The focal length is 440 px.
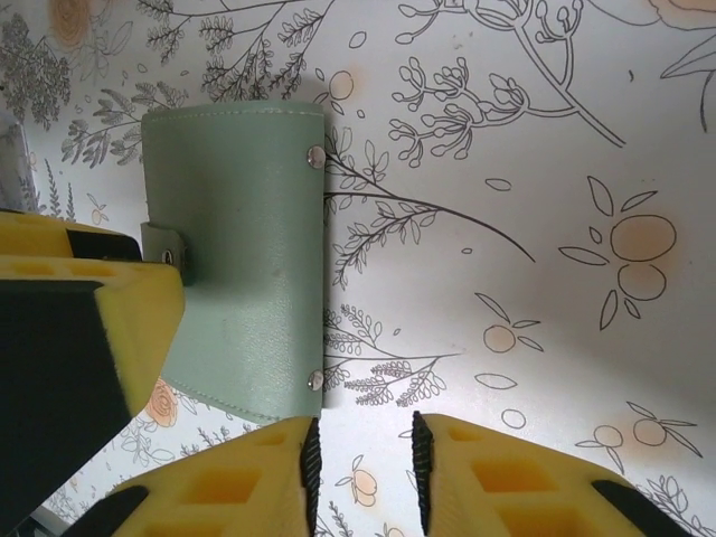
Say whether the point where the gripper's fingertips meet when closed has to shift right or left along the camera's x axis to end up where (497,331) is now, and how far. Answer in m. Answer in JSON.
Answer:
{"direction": "right", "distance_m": 0.036}

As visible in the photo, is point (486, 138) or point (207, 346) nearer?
point (486, 138)

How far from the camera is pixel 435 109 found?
0.121 meters

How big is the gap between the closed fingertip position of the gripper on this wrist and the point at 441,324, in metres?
0.045

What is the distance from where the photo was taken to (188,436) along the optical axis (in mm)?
205

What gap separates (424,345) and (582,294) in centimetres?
4.6

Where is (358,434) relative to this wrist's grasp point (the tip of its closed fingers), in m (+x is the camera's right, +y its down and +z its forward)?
(-0.002, 0.022, 0.057)

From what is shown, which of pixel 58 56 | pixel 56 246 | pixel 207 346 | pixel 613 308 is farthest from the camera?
pixel 58 56

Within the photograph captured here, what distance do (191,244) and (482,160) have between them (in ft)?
0.317

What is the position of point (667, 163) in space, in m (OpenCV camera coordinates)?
(0.067, -0.023, 0.094)

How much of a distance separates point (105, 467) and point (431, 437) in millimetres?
257

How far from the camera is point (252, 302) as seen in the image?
0.140 metres

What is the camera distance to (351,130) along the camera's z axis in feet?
0.446

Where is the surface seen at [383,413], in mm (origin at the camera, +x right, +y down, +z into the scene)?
(7, 48, 143)

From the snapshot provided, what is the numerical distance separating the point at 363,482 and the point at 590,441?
0.253 feet

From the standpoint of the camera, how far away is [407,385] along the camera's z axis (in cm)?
13.7

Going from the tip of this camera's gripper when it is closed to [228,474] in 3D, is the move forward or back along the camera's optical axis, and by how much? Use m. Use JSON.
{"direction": "back", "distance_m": 0.023}

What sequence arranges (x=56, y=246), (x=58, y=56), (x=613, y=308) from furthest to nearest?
(x=58, y=56) → (x=56, y=246) → (x=613, y=308)

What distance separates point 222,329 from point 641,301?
12.3 centimetres

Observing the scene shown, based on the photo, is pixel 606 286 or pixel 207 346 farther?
pixel 207 346

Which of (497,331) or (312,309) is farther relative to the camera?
(312,309)

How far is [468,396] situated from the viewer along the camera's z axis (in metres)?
0.126

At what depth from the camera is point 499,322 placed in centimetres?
11.9

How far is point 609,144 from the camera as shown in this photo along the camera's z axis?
0.100 meters

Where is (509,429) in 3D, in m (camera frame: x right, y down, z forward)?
(0.041, 0.045, 0.121)

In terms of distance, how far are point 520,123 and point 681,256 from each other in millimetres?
48

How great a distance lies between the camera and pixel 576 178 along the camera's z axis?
0.342 feet
